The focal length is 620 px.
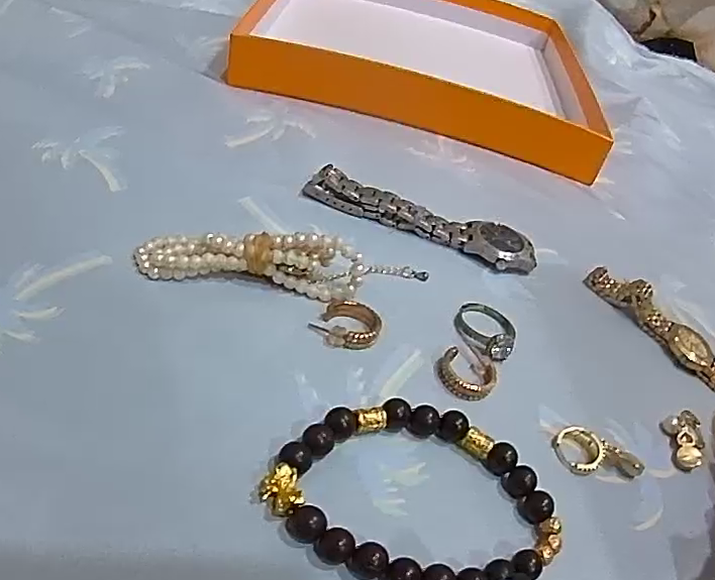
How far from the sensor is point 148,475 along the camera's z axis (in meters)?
0.13

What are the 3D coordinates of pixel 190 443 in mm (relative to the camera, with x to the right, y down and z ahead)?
(-39, 36, 139)

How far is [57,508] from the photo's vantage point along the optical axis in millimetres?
116

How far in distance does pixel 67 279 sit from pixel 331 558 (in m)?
0.11

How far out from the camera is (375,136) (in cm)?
29.6

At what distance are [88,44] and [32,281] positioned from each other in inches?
8.69

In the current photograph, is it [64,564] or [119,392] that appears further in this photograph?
[119,392]

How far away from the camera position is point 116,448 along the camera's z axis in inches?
5.21

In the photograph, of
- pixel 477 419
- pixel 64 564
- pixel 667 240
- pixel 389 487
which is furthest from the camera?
pixel 667 240

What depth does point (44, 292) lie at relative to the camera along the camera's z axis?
166 mm

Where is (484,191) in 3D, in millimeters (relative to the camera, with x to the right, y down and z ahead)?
(59, -46, 281)

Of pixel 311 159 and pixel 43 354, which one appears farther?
pixel 311 159

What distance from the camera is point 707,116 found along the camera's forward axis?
1.553 feet

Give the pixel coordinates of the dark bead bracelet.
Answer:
[413,500]

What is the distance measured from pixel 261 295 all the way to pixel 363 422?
0.06 m

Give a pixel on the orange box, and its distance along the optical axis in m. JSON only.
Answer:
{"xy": [413, 51], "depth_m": 0.421}

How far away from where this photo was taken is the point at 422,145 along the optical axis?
0.30m

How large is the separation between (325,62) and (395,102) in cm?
4.0

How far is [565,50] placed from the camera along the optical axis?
420 millimetres
